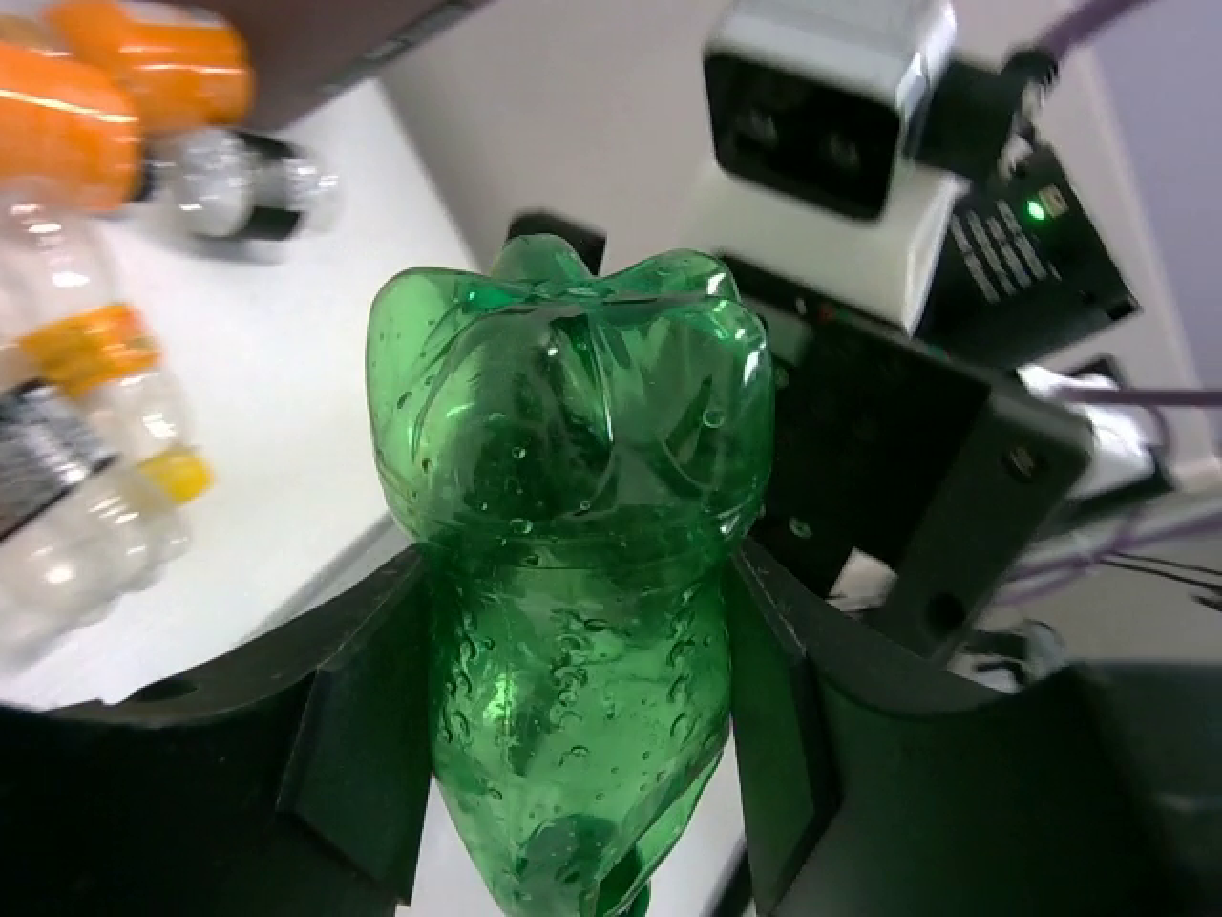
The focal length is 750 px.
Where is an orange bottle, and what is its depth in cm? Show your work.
Pixel: (69, 125)
Opposite edges: (71, 60), (71, 201)
Size in the image = 201 - 60 = 141 px
Physical size ≈ 5.8 cm
Depth = focal length × physical size / size in the image = 750 × 5.8 / 141 = 30.9 cm
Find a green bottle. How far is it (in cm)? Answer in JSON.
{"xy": [569, 421], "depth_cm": 10.8}
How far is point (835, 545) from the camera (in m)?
0.182
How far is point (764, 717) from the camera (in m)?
0.101
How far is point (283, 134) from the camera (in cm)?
53.2
